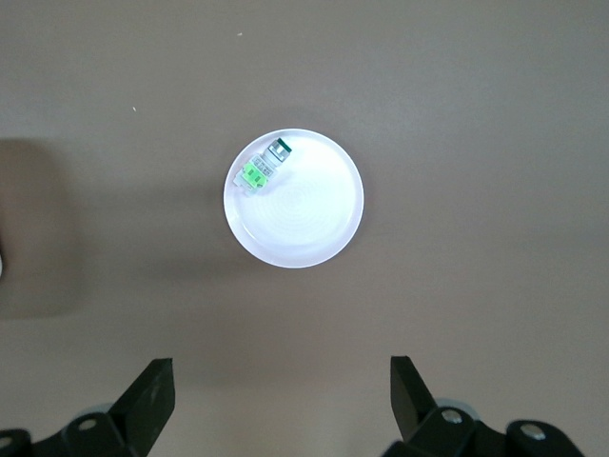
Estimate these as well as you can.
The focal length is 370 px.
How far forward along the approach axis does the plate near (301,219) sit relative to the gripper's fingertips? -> ~34.6 centimeters.
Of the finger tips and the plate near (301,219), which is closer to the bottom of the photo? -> The finger tips.
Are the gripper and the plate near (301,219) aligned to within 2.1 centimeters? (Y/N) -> N.
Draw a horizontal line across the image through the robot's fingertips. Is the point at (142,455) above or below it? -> Below.
